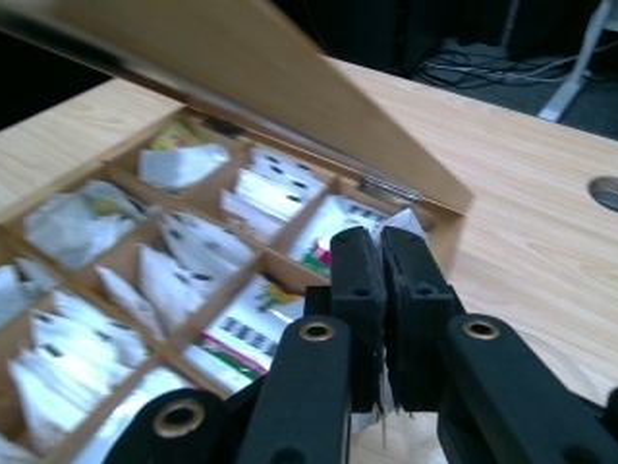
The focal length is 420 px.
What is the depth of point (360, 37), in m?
1.55
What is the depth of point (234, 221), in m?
0.26
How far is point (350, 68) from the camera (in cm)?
52.3
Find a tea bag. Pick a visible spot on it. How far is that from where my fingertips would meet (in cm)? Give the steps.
Where the fingertips would meet: at (372, 256), depth: about 11.2 cm
Tea bag: at (172, 169), depth: about 28.5 cm
Forward = object depth - fingertip depth = 28.5 - 11.2 = 17.3 cm
Right of the fingertips: about -12.2 cm
Down from the fingertips: about -4.9 cm
Total distance = sqrt(forward^2 + right^2 + down^2) = sqrt(17.3^2 + (-12.2)^2 + (-4.9)^2) = 21.7 cm
